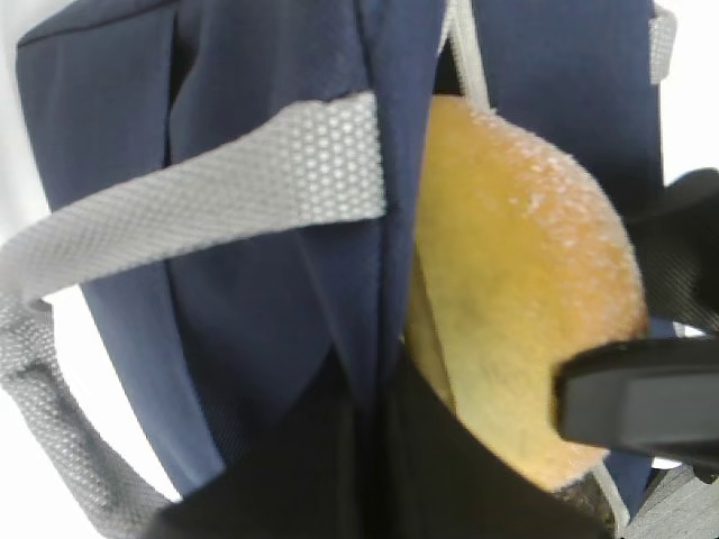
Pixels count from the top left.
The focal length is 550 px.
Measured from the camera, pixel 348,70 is 0.089 m away.
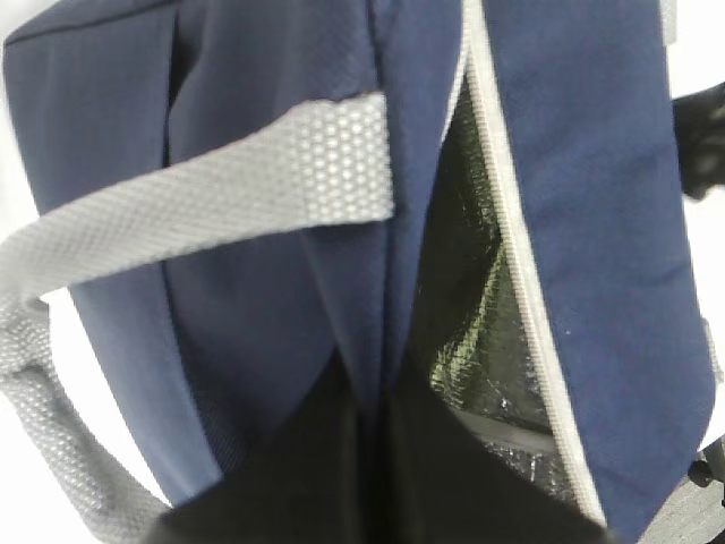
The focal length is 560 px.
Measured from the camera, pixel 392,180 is 0.102 m away.
